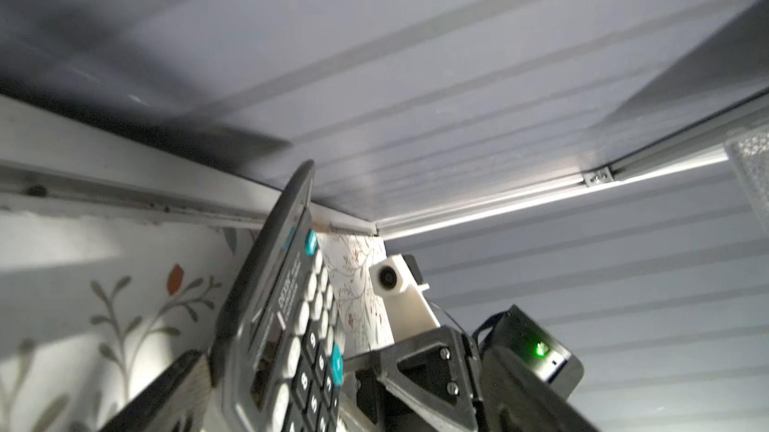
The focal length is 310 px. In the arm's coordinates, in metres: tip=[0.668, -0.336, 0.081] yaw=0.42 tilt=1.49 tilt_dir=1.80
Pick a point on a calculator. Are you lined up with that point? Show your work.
Calculator: pixel (282, 335)
Spot straight below the gripper: (254, 382)
Error right in the image ≈ 0.013 m
Error up in the image ≈ 0.021 m
Image right, in the arm's axes = (cos(yaw), sin(yaw)) = (cos(0.42), sin(0.42)) = (0.913, 0.408)
Image up, in the arm's axes = (-sin(yaw), cos(yaw)) = (-0.408, 0.913)
Move = error right × image right + error up × image up = 0.013 × (0.913, 0.408) + 0.021 × (-0.408, 0.913) = (0.003, 0.024) m
New position = tip + move = (0.668, -0.336) + (0.003, 0.024) = (0.671, -0.312) m
Distance to move = √(0.003² + 0.024²) = 0.024 m
Lined up (within 0.02 m)? 0.024 ≥ 0.02, so no
